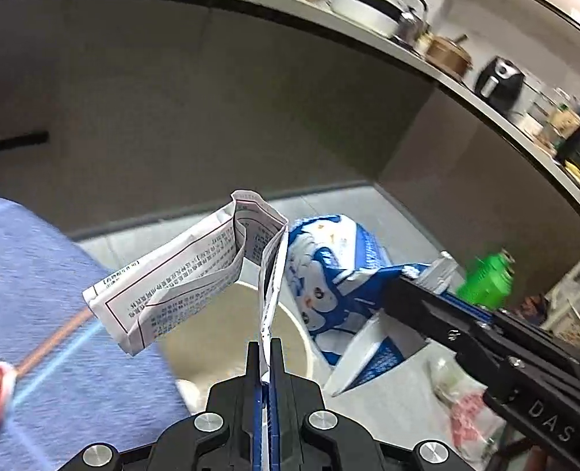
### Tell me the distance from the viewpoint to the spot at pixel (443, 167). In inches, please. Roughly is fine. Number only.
67

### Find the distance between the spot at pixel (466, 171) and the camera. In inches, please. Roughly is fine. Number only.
64

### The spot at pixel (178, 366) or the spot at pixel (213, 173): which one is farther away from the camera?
spot at pixel (213, 173)

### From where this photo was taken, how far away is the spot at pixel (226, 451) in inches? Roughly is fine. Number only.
3

